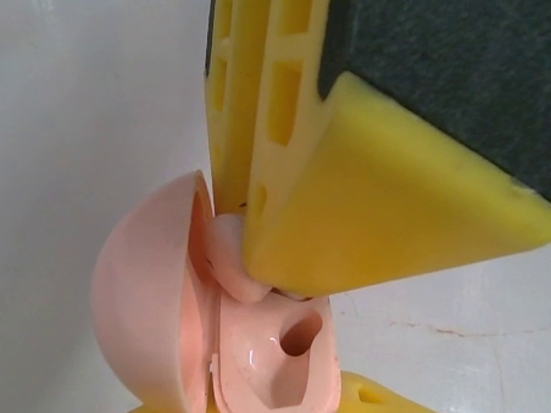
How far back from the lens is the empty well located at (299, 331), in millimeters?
81

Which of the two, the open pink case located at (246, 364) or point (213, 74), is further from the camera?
point (213, 74)

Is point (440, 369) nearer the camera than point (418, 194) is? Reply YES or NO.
NO

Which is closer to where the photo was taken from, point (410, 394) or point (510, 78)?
point (510, 78)

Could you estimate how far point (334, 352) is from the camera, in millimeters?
76

